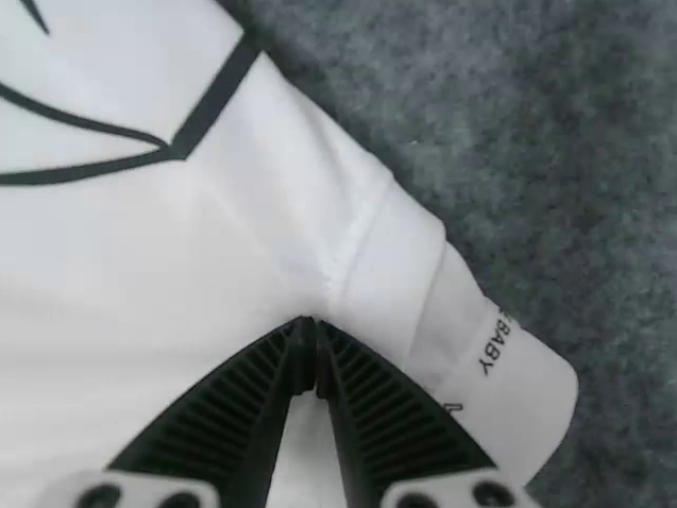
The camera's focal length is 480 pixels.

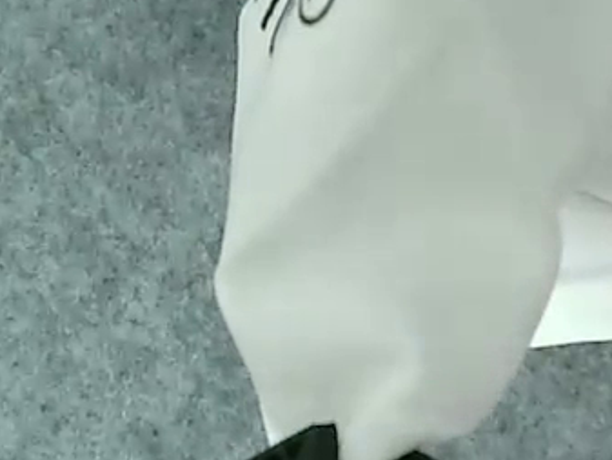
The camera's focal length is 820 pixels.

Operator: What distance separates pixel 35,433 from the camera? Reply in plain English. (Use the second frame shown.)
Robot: Pixel 35,433 sits about 21.9cm away.
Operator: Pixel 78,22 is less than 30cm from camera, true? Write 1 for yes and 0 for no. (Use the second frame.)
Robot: 1
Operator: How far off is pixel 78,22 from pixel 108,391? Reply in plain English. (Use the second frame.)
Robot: approx 8.8cm
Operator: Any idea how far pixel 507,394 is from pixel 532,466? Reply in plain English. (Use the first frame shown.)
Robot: Best guess: 2.5cm.
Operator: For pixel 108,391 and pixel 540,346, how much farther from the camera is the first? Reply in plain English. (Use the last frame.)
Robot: It's 3.0cm deeper.
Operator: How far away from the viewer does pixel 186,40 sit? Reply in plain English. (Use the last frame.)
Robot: Pixel 186,40 sits about 19.0cm away.
